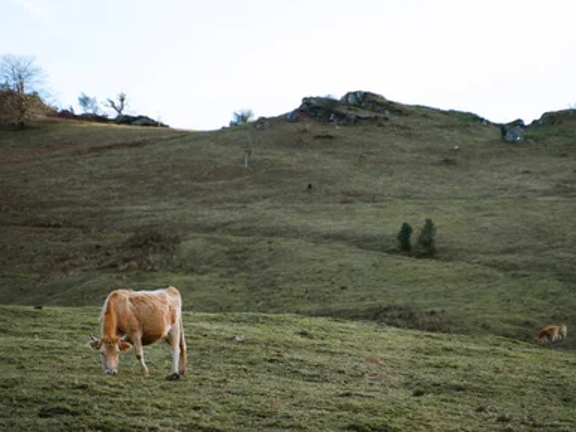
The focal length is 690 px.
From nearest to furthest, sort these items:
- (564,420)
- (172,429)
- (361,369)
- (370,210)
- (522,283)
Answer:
(172,429) → (564,420) → (361,369) → (522,283) → (370,210)

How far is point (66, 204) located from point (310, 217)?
2460cm

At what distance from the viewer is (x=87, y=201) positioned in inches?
2692

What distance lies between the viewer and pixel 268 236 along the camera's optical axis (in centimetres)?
5449

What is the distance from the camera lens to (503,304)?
3715cm

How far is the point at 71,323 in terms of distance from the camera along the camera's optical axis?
25902mm

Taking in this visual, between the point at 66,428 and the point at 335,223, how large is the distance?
150ft

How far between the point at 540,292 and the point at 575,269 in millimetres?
5428

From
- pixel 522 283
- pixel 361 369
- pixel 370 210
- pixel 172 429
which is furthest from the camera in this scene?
pixel 370 210

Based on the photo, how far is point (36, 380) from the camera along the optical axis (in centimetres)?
1611

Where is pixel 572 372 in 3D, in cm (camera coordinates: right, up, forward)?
(998, -552, 2396)

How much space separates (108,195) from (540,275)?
1756 inches

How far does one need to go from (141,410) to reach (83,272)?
3472 centimetres

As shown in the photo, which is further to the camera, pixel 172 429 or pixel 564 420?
pixel 564 420

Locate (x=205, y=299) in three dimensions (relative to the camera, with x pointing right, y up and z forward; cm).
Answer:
(-482, -491, 4051)

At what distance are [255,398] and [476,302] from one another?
23394mm

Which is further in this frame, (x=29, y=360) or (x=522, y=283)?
(x=522, y=283)

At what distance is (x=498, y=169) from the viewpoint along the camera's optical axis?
7718 cm

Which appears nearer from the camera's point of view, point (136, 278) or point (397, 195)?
point (136, 278)

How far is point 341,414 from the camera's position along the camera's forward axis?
1593 centimetres

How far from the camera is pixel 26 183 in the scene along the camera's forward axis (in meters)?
74.4

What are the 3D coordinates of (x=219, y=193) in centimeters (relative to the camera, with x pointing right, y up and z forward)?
(-700, 229, 7024)

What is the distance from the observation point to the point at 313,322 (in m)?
30.6
